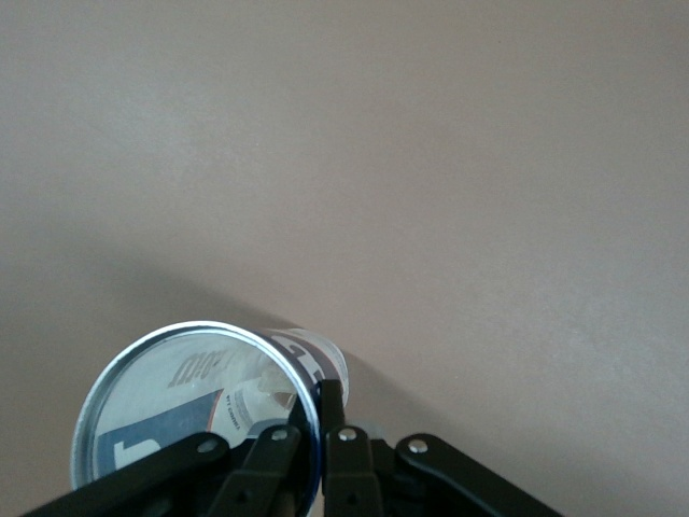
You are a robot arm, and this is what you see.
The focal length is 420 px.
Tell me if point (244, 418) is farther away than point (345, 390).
No
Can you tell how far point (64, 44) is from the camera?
Roughly 37.8 centimeters
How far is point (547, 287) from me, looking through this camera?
Roughly 33.8 centimeters
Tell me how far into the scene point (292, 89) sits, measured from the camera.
Roughly 36.2 centimeters
